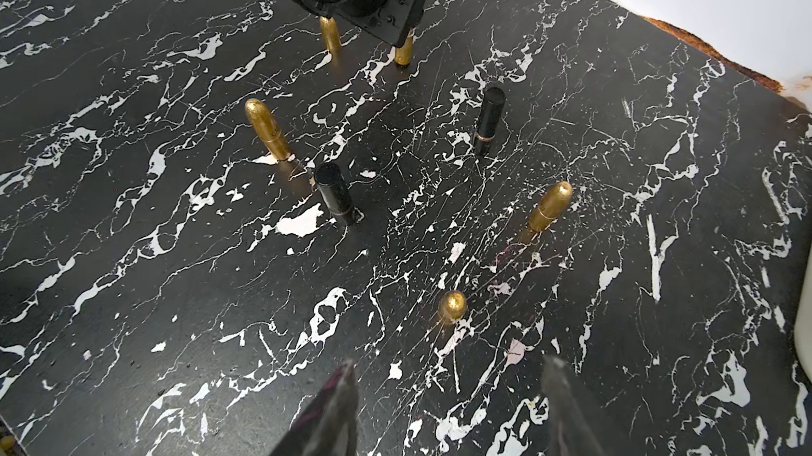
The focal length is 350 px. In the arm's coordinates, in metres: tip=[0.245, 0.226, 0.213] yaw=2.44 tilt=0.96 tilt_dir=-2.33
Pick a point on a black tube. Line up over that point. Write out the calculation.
Black tube: pixel (334, 191)
Going straight down, the gripper lands at: (433, 382)
Error right in the image ~ -0.082 m
Error up in the image ~ 0.119 m
Image right, in the arm's axes = (cos(yaw), sin(yaw)) = (cos(2.44), sin(2.44)) = (-0.764, 0.645)
Image up, in the arm's axes = (-sin(yaw), cos(yaw)) = (-0.645, -0.764)
Move = error right * image right + error up * image up = -0.082 * (-0.764, 0.645) + 0.119 * (-0.645, -0.764) = (-0.014, -0.144) m
Target = tip + move = (0.245, 0.226) + (-0.014, -0.144) = (0.231, 0.082) m
Distance to move = sqrt((-0.014)**2 + (-0.144)**2) = 0.145 m
Lined up to begin with (within 0.02 m)? 0.145 >= 0.02, so no
